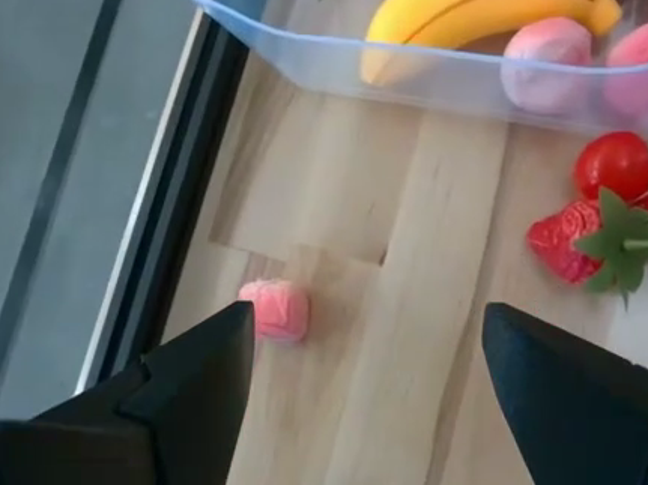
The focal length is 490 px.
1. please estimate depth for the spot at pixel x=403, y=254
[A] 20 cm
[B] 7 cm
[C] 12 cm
A
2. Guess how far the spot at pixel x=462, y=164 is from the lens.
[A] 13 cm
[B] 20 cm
B
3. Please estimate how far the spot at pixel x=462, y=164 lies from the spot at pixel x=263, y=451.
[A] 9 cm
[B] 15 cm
B
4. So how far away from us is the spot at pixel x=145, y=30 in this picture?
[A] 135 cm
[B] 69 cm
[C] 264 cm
A
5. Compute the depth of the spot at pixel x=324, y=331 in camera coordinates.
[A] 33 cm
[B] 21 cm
B
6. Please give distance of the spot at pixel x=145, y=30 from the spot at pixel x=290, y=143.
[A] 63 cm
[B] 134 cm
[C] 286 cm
B
